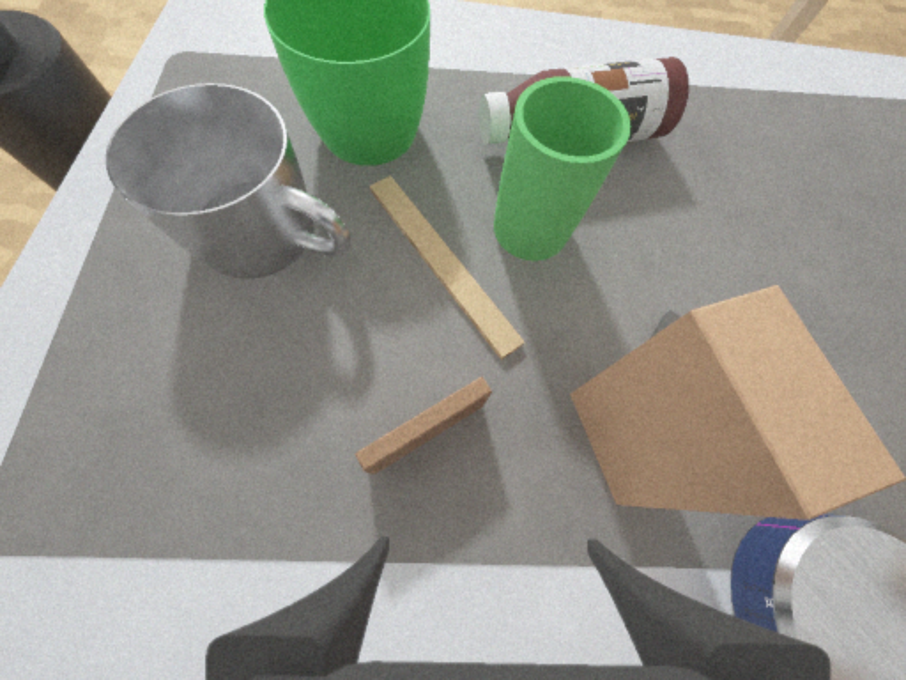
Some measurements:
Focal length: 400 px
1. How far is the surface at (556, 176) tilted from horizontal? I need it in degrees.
90
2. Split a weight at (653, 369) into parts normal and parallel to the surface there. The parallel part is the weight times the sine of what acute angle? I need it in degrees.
90
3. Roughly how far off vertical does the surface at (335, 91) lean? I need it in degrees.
2
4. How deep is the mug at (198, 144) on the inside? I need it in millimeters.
64
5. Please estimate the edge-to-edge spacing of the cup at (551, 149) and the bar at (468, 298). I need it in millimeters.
32
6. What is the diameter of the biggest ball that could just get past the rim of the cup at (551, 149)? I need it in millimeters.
48
